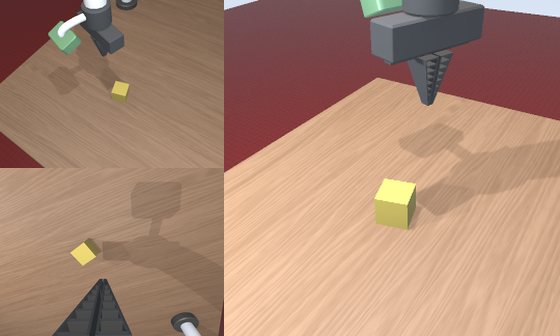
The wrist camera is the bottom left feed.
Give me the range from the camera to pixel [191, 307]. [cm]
Approximately 31.8cm.
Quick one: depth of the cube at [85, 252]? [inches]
I'd estimate 7.8in.
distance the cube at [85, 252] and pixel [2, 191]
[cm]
Estimated: 21.8cm.
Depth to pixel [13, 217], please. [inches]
8.2in, roughly.
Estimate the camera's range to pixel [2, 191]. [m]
0.190m or so.
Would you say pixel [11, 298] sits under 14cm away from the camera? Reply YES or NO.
NO.
